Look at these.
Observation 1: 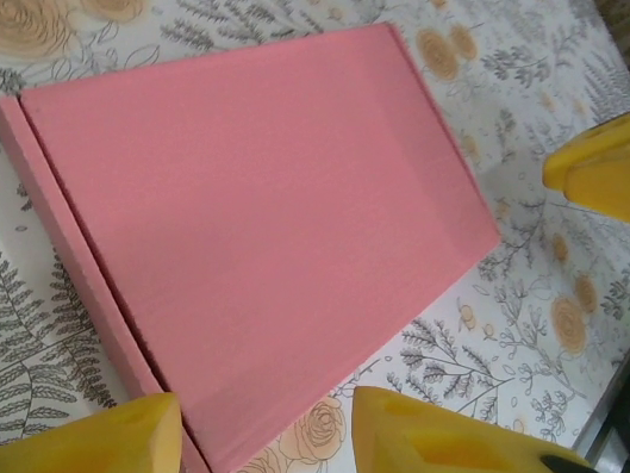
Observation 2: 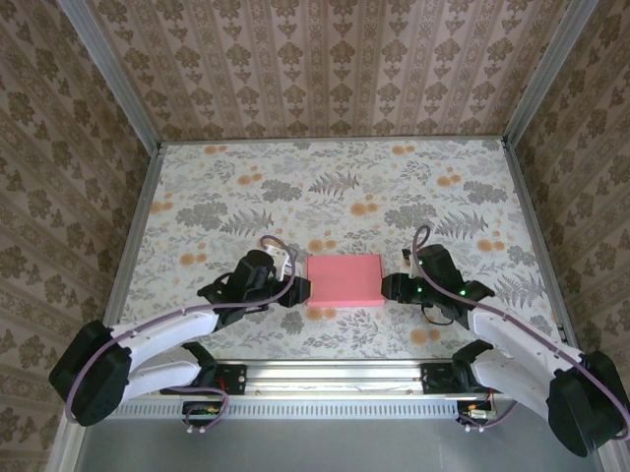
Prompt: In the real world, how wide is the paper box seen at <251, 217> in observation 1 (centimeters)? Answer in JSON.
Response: {"result_cm": 12.8}

